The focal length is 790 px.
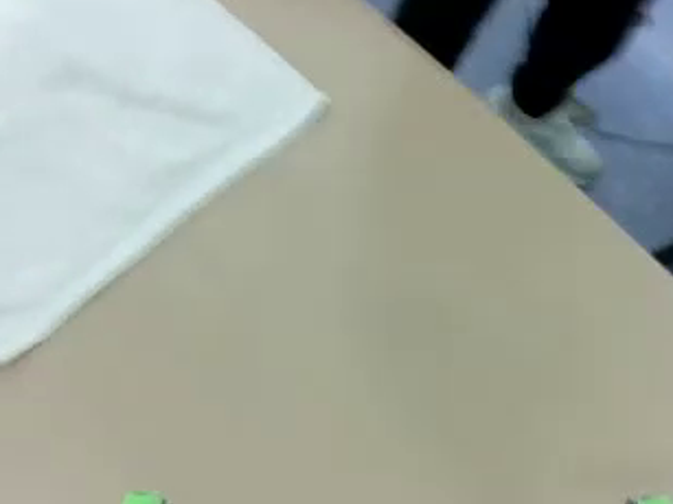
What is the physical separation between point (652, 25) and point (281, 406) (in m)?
1.878

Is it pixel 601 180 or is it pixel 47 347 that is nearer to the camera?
pixel 47 347

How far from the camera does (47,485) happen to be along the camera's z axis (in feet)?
1.751

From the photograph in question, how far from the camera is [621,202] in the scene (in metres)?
1.783

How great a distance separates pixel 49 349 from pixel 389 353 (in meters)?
0.263

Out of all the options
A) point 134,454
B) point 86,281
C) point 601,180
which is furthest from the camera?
point 601,180

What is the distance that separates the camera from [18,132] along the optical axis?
633mm

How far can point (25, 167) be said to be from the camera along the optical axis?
0.624m

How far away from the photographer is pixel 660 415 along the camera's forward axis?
63.6 cm

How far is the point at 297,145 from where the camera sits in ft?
2.208

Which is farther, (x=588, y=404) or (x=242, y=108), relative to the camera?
(x=242, y=108)

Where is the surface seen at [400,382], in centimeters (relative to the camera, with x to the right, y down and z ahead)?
(4.9, 10.1, 60.9)

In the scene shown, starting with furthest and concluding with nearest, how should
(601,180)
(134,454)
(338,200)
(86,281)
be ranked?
(601,180), (338,200), (86,281), (134,454)

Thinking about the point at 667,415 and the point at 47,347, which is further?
the point at 667,415

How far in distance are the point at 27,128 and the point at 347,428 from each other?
36.5 cm

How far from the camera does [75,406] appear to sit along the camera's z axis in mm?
559

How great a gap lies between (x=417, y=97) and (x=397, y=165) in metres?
0.077

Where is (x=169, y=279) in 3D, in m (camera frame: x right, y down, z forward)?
(-0.130, 0.021, 0.609)

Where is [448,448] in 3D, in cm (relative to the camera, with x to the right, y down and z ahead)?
(8.5, 15.1, 59.5)

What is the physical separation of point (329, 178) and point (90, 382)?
257 mm

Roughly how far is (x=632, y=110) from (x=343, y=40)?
140.2cm

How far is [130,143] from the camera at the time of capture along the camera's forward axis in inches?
25.48

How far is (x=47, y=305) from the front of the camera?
0.584m
